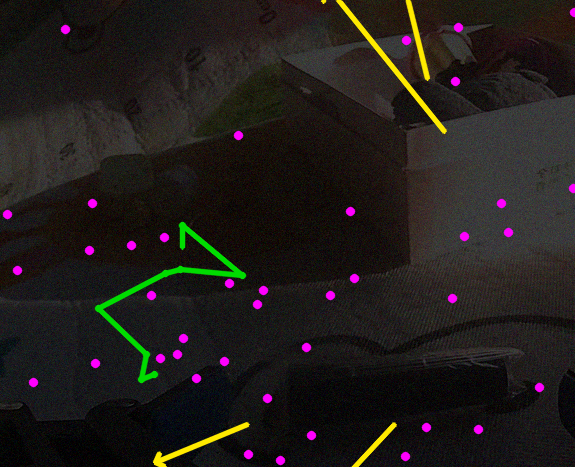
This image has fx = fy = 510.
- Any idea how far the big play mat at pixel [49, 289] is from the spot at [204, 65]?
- 15.8 in
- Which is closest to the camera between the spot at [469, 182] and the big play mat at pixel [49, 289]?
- the spot at [469, 182]
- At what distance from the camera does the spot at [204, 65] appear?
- 23.6 in
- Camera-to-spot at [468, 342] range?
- 7.7 in
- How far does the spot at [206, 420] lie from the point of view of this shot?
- 4.8 in
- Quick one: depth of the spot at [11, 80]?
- 26.5 in
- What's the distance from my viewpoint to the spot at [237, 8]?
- 23.6 in
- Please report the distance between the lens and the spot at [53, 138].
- 24.9 in
